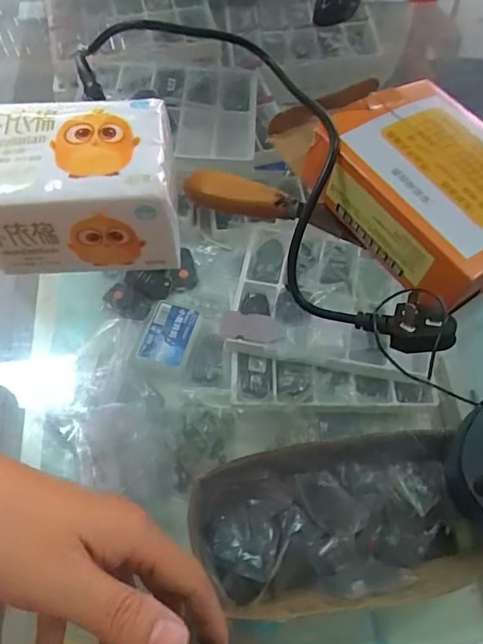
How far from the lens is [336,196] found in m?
0.33

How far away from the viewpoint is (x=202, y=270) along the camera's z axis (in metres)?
0.70

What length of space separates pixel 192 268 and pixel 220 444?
0.25 metres

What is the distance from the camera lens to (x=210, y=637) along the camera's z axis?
211 mm

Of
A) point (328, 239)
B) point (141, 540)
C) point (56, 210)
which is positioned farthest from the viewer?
point (328, 239)

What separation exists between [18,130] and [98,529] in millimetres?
226

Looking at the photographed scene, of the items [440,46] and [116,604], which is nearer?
[116,604]

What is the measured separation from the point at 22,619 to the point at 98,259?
30.9 centimetres

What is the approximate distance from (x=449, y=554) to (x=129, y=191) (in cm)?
48.6

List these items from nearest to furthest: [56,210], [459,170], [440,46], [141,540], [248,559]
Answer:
[141,540] → [56,210] → [459,170] → [248,559] → [440,46]

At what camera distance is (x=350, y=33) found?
2.593 ft

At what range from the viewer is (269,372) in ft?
1.90

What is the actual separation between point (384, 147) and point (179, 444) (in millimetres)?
373

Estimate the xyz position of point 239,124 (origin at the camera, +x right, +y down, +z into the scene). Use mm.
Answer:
(-3, -262, 647)

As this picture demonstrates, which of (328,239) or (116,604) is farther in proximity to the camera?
(328,239)

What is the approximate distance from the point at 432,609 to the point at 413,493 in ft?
0.39

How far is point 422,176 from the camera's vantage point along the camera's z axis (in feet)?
0.99

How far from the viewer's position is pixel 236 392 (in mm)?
558

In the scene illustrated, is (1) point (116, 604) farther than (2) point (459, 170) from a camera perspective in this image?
No

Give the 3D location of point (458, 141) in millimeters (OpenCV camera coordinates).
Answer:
(143, -119, 320)

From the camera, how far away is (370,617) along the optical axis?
0.49m

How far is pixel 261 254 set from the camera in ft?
2.06

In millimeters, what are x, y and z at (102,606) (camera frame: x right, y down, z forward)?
(-50, 102, 174)
